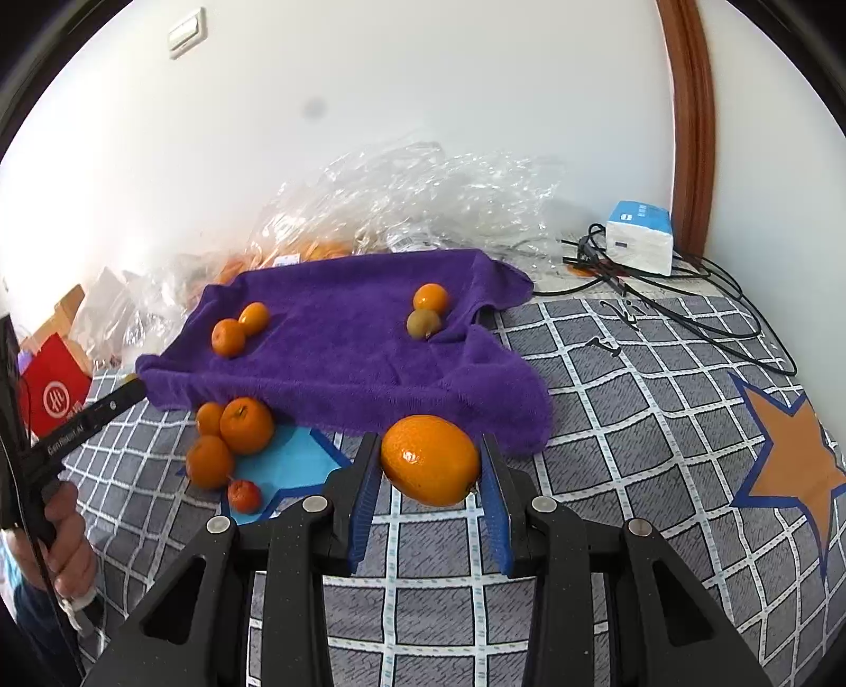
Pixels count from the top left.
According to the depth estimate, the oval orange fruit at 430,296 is 28.4 cm from the camera.
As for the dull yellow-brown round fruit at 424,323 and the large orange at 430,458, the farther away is the dull yellow-brown round fruit.
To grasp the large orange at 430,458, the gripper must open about 3.5 cm.
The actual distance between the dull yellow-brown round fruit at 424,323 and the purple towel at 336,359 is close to 8.1 cm.
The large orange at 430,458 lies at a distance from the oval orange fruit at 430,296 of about 20.3 cm.
